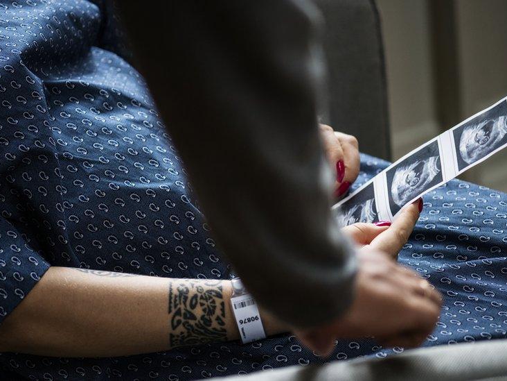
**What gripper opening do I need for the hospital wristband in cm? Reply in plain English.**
A grasp on the hospital wristband requires a jaw opening of about 2.0 cm.

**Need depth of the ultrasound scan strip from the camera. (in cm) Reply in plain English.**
The distance between the lens and the ultrasound scan strip is 95.6 cm.

